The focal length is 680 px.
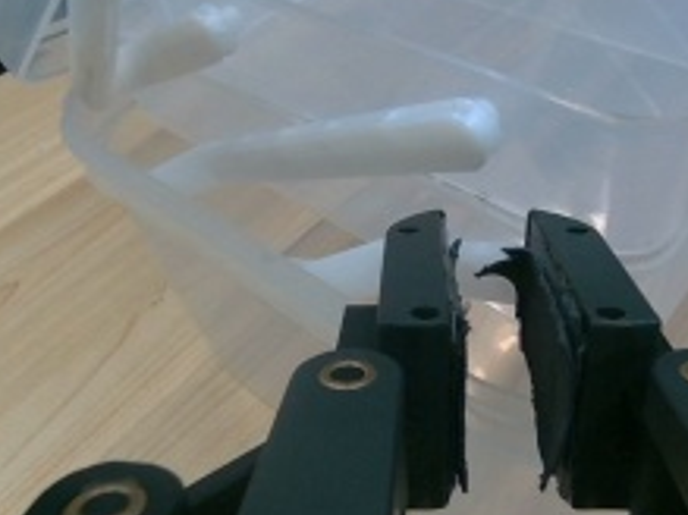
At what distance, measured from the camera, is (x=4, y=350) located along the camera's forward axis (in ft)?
0.930

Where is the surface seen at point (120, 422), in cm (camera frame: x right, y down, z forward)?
(-7.6, 5.8, 24.8)

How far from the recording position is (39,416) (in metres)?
0.257

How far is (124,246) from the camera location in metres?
0.315

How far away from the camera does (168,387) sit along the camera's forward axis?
25.4 centimetres

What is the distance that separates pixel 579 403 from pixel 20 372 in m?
0.247

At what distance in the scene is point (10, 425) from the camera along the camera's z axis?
0.840ft

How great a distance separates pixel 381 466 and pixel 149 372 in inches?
8.44

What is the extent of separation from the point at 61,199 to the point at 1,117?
10.2 centimetres

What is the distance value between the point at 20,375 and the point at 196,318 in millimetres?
73

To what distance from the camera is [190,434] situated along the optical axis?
0.238 meters

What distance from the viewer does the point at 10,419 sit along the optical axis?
0.258 m

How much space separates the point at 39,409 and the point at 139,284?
0.062 m

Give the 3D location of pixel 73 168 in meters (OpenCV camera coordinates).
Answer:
(-0.133, -0.044, 0.364)

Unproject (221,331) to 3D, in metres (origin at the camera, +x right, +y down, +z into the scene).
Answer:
(-0.041, 0.026, 0.242)

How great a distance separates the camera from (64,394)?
262mm

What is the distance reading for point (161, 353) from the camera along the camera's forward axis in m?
0.266

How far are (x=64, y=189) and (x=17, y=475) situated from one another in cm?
15.5
